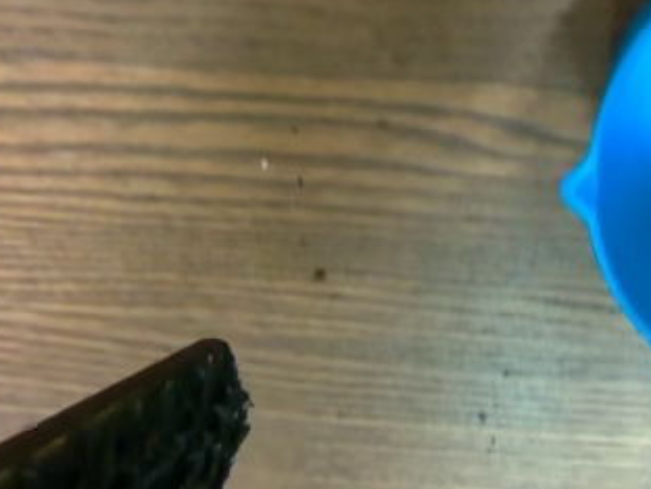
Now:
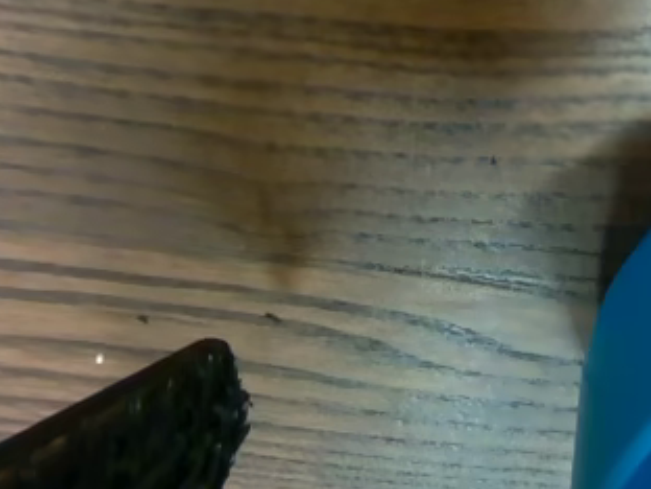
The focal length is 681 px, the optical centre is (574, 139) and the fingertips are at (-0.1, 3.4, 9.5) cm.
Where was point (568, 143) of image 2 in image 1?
out of view
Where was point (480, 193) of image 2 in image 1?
[524, 16]
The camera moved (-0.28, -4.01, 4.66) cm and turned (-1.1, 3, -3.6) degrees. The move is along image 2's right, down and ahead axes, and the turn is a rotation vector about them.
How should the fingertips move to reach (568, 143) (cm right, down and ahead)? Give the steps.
Same point in image 1: out of view, so can't triangulate
Depth by eye ≈ 10.2 cm
Right of the camera = (x - centre x) · depth / focal length = (568 - 574) · 10.2 / 681 = -0.1 cm
Down from the camera = (y - centre y) · depth / focal length = (143 - 139) · 10.2 / 681 = 0.1 cm
Offset = (right, down, depth) - fingertips = (-0.1, 0.1, 10.2) - (-0.1, 3.4, 9.5) = (0.0, -3.3, 0.7) cm
Would closing now pinch that exact spot? no
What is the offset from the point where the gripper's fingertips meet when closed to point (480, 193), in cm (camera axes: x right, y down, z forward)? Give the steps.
Same point in image 1: (524, 16)
Lens distortion: small
Without the rotation = (524, 16) rotated by (1.1, -3, 3.6) degrees = (496, -2)
Shift in y = -2 - 193 = -195 px
Pixels from centre = -2 - 139 = -141 px
Depth = (focal length · move down - pixels from centre · move ahead) / shift = (681 · (-4.01) - (-141) · 4.66) / (-195) = (-2730.81 - (-657.06)) / (-195) = -2073.75 / (-195) = 10.6 cm
Right of the camera = (x - centre x) · depth / focal length = (480 - 574) · 10.6 / 681 = -1.5 cm
Down from the camera = (y - centre y) · depth / focal length = (193 - 139) · 10.6 / 681 = 0.8 cm
Offset = (right, down, depth) - fingertips = (-1.5, 0.8, 10.6) - (-0.1, 3.4, 9.5) = (-1.4, -2.6, 1.1) cm
Would closing now pinch that exact spot? no
